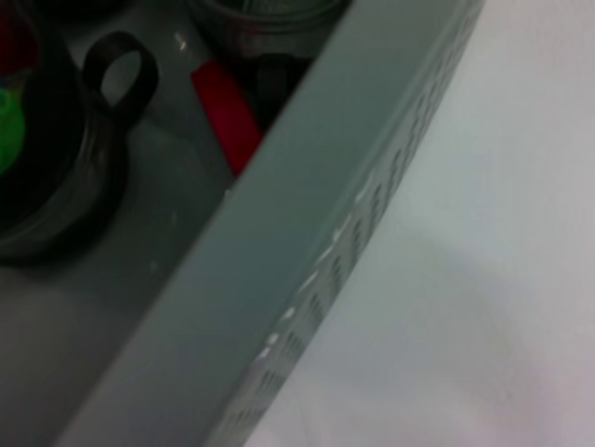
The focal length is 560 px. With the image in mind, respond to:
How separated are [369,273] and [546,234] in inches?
2.54

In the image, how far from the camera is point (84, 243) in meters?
0.207

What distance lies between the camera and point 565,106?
0.218 meters

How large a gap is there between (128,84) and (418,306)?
0.473 ft

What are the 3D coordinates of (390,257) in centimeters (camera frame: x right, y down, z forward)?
(3.7, 1.1, 20.7)

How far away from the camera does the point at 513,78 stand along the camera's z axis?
223mm

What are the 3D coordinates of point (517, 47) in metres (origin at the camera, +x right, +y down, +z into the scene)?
(0.090, -0.071, 0.226)

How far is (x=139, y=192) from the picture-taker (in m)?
0.221

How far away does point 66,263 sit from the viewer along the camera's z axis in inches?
8.43

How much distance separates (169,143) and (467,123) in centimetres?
11.6

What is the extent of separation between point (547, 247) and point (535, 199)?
0.059ft

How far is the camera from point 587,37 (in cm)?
22.5

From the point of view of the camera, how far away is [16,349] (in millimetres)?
208

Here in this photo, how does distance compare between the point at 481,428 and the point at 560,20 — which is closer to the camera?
the point at 481,428

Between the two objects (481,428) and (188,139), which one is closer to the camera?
(481,428)

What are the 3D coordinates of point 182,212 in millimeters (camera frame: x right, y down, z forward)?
(-41, -5, 217)

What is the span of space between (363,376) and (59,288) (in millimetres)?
116

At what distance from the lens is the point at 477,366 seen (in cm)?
19.4

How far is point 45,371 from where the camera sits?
0.205 metres

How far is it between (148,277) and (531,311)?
137 mm
